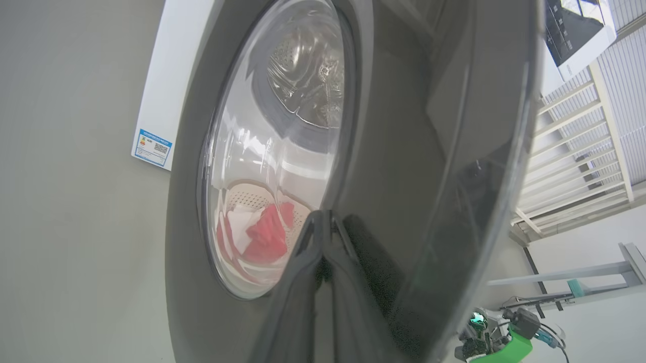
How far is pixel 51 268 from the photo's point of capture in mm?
471

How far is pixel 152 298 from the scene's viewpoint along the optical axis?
559 mm

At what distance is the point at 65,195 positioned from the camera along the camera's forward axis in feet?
1.77

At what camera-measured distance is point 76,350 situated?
0.43m

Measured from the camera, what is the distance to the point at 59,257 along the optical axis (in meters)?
0.49

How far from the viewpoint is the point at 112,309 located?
503 millimetres
